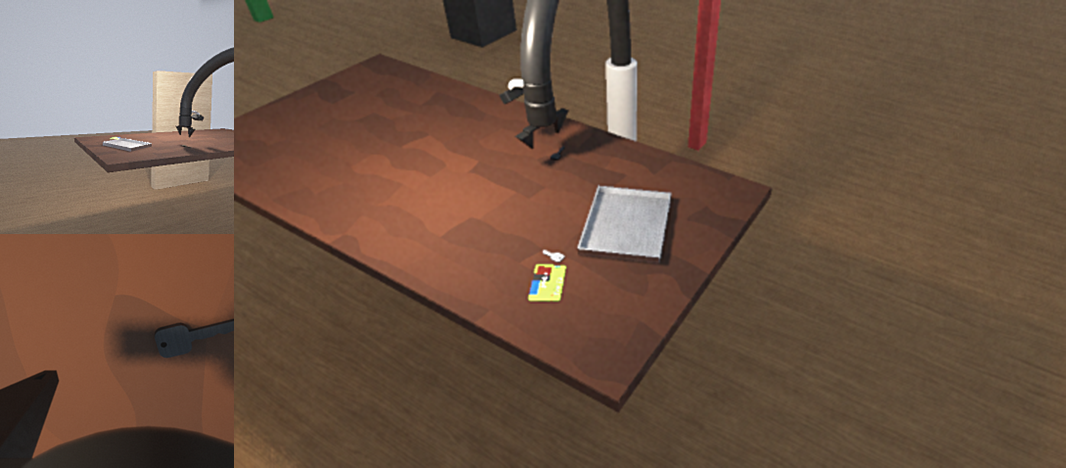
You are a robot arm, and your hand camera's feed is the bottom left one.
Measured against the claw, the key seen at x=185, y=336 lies right.
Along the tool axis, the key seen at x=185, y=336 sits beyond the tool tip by 0.046 metres.
